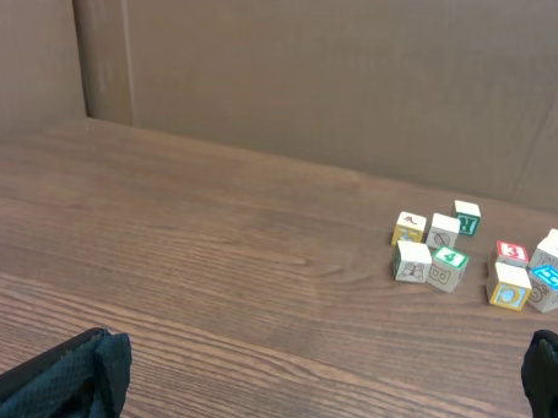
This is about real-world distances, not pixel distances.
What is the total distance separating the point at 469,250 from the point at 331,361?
0.798ft

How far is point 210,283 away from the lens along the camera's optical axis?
36.8 centimetres

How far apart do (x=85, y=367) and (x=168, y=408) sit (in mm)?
204

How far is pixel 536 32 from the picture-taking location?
0.477 m

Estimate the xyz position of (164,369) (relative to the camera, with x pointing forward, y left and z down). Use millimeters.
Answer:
(286, 80, 113)

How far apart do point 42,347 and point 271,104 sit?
476mm

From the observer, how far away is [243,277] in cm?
38.0

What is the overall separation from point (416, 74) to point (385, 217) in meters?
0.216

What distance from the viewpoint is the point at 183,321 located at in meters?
0.326

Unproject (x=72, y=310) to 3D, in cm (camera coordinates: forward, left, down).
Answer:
(33.0, 16.4, 8.1)

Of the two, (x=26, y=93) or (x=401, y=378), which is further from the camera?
(x=26, y=93)

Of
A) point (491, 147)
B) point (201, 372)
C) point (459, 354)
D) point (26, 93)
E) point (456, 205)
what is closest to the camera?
point (201, 372)

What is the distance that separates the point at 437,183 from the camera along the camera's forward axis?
1.992 ft

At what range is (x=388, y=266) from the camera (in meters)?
0.410

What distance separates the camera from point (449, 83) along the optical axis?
1.772 feet

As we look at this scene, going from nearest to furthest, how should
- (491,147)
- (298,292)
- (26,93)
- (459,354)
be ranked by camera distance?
1. (459,354)
2. (298,292)
3. (491,147)
4. (26,93)

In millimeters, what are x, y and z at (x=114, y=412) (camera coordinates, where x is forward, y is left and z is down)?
(94, 37, 47)

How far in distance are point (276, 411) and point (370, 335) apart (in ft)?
0.343

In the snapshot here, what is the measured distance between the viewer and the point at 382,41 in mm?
549

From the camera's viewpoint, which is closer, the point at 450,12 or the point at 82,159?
the point at 450,12

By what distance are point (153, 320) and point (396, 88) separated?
0.451 meters

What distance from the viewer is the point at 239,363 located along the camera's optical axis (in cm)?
29.4

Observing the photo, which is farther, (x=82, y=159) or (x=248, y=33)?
(x=248, y=33)
